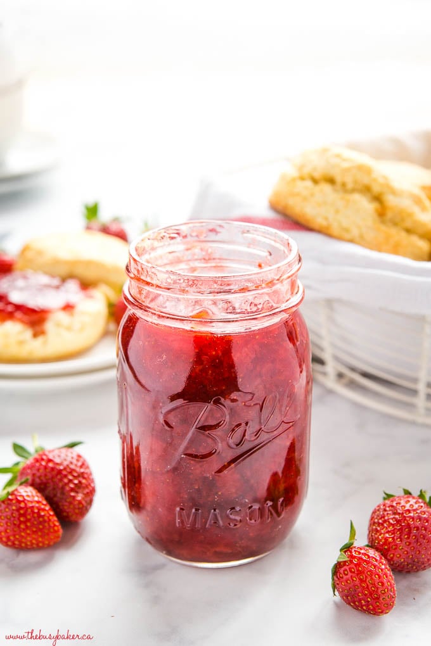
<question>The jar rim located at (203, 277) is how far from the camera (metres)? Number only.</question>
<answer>0.457</answer>
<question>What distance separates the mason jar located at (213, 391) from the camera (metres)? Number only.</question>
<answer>0.463</answer>
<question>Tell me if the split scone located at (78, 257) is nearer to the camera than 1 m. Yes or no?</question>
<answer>Yes</answer>
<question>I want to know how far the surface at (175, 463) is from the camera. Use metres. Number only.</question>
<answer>0.477</answer>
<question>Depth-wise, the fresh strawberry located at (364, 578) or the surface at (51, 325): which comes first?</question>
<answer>fresh strawberry located at (364, 578)</answer>
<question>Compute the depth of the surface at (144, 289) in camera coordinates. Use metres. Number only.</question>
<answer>0.474</answer>
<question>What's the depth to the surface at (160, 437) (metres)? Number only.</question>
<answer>0.476</answer>
